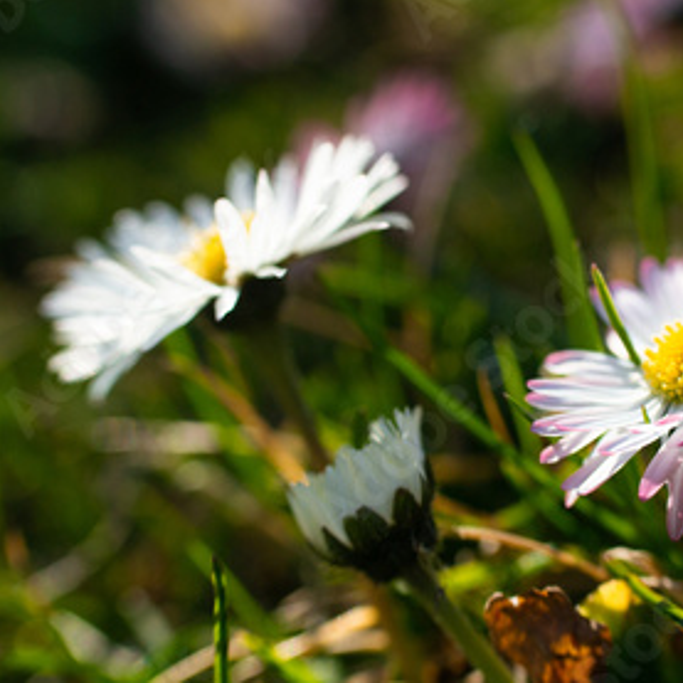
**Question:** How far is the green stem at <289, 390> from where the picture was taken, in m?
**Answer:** Around 0.106 meters

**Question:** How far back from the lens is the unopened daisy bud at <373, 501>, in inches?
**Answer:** Around 3.4 inches

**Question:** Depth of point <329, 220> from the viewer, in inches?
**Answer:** Around 3.9 inches

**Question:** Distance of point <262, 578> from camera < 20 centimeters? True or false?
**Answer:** True

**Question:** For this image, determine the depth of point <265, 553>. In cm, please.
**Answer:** Around 13.4 centimeters

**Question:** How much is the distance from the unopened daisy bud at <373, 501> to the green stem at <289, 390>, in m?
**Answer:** Around 0.021 meters

